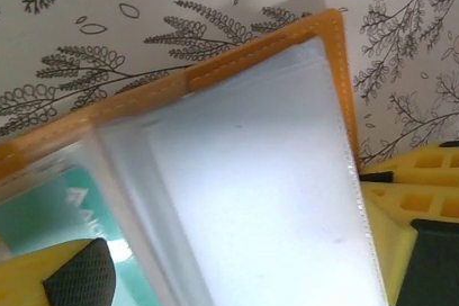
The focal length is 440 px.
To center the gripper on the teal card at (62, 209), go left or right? Left
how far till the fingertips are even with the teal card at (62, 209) 0.014 meters
